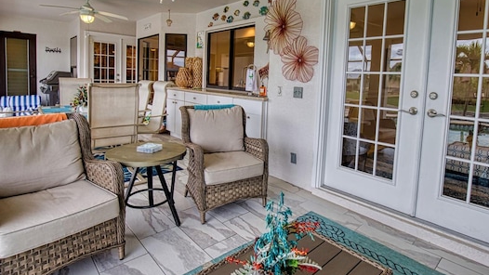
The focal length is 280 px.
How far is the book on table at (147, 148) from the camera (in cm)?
235.7
